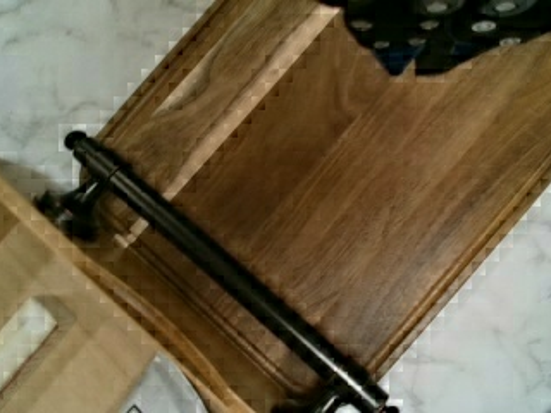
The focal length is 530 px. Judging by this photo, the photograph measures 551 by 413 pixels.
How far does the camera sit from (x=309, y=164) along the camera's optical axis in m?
0.444

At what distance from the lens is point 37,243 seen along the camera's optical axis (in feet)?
1.492

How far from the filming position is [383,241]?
1.391ft

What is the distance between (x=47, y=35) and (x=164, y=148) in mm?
174

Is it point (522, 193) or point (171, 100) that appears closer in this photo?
point (522, 193)

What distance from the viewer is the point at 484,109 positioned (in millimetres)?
425

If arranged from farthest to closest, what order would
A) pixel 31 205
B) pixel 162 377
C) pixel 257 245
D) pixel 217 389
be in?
1. pixel 257 245
2. pixel 162 377
3. pixel 31 205
4. pixel 217 389

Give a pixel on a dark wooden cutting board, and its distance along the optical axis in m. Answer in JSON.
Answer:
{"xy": [383, 198], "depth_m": 0.429}

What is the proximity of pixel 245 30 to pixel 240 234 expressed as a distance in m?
0.179

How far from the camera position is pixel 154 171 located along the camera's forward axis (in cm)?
46.5

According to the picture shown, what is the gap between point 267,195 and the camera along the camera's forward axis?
1.464 feet

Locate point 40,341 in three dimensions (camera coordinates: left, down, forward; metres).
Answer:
(0.175, 0.101, 0.411)

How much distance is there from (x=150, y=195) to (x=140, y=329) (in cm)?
9.7

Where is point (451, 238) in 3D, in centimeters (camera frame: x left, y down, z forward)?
(-14.0, 2.5, 41.4)

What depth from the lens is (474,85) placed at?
43.0 centimetres

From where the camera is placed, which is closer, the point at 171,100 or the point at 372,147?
the point at 372,147

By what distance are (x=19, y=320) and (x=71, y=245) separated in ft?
0.327

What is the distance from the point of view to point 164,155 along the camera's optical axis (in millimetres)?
465
